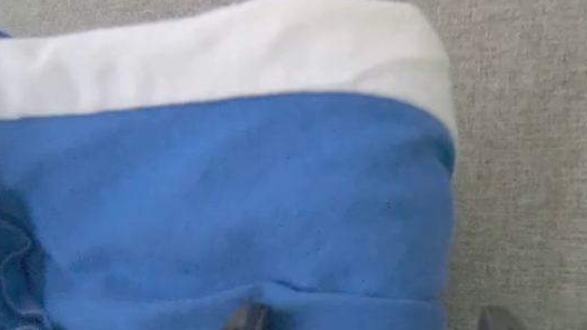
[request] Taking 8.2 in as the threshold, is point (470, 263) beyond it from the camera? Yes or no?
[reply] no
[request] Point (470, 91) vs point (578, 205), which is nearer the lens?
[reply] point (578, 205)
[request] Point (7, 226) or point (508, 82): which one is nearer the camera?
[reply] point (508, 82)
